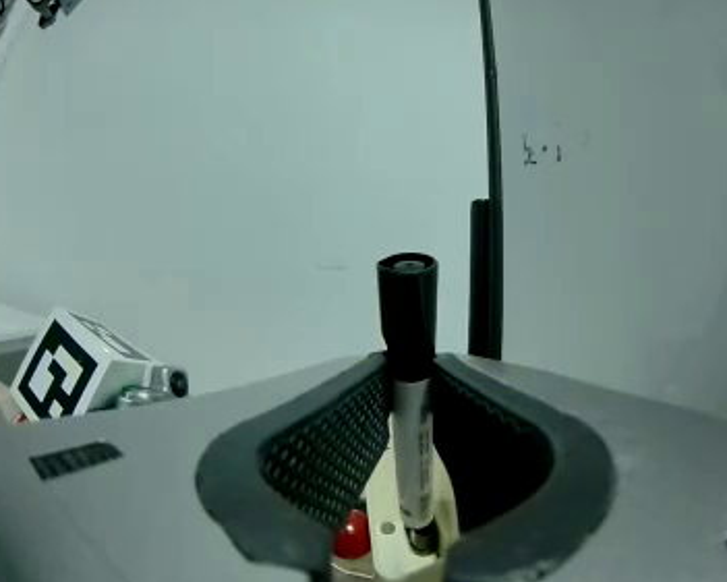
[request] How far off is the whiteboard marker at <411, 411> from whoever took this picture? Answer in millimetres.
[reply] 118 mm
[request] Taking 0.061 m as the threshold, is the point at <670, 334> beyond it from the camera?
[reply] yes
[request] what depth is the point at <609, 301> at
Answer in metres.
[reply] 0.134 m
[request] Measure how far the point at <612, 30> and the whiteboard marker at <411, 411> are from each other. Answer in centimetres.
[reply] 20.8 cm
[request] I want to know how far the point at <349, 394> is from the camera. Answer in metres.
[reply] 0.096 m
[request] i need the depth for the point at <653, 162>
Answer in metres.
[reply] 0.095 m
